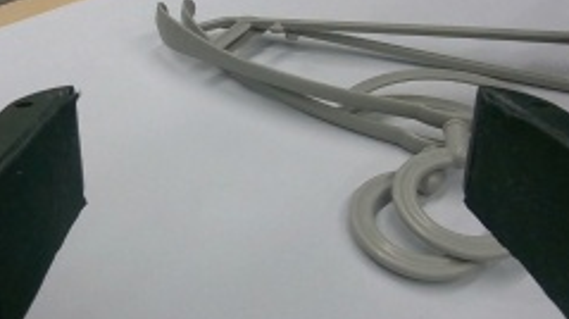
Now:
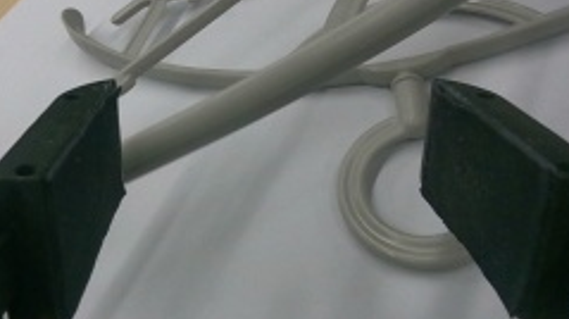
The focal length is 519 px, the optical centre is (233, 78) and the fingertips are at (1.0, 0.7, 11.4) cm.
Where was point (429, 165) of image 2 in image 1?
[474, 175]
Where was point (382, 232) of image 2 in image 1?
[388, 247]
